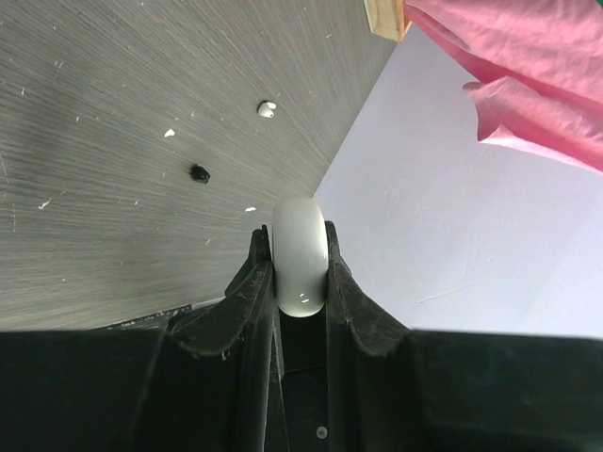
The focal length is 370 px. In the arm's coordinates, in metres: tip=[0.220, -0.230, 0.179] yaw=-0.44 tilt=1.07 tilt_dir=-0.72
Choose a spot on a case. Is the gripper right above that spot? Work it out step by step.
Case: pixel (300, 253)
Going straight down, the gripper lands at: (13, 113)
Gap right in the image ≈ -0.001 m
Gap up in the image ≈ 0.021 m (measured parallel to the ground, though from here the point appears below the landing spot)
Image right, in the arm's axes = (cos(yaw), sin(yaw)) = (cos(-0.44), sin(-0.44)) = (0.905, -0.426)
Image up, in the arm's axes = (-sin(yaw), cos(yaw)) = (0.426, 0.905)
Move = gap right × image right + gap up × image up = -0.001 × (0.905, -0.426) + 0.021 × (0.426, 0.905) = (0.008, 0.019) m
New position = tip + move = (0.220, -0.230) + (0.008, 0.019) = (0.228, -0.211) m
Distance to move = √(0.008² + 0.019²) = 0.021 m
Lined up (within 0.02 m)? 0.021 ≥ 0.02, so no
